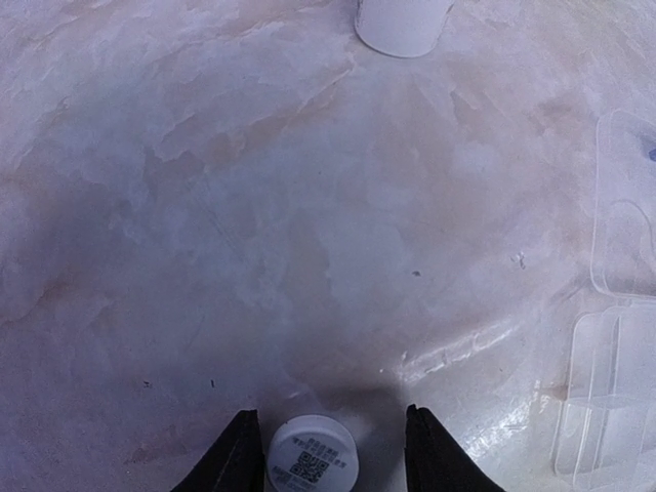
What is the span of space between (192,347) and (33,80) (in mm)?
148

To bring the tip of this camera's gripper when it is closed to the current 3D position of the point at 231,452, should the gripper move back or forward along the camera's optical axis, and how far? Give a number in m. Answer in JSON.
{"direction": "back", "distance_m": 0.024}

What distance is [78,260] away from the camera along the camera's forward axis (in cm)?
10.4

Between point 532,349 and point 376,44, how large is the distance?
0.119 metres

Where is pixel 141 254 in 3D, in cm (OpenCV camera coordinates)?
(-6.0, 0.3, 10.5)

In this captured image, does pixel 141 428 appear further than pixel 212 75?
No

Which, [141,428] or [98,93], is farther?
[98,93]

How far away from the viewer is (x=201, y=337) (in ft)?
0.333

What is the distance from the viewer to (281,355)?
10.1cm

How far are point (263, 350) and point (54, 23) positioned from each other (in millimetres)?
194

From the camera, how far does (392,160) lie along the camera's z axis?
0.371ft

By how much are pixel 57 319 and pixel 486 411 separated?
0.147 meters

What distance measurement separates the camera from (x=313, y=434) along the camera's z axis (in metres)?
0.087

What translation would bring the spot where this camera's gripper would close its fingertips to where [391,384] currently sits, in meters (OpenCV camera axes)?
(0.017, -0.010, 0.006)

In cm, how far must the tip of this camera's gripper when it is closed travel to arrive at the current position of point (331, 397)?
0.9

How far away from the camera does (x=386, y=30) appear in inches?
4.25

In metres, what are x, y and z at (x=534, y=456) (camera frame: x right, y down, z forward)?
(0.071, 0.072, 0.096)

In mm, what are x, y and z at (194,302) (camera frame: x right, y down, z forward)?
(-41, 17, 103)

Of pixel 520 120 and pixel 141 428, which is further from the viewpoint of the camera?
pixel 520 120

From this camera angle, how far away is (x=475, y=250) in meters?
0.108

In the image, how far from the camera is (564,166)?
115mm

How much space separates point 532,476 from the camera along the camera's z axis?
0.095 metres

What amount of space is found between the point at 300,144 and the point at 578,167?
10.6 centimetres

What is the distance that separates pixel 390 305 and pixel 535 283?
0.051m

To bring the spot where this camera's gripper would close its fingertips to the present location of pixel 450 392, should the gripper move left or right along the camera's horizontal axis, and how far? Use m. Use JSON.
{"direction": "right", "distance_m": 0.036}
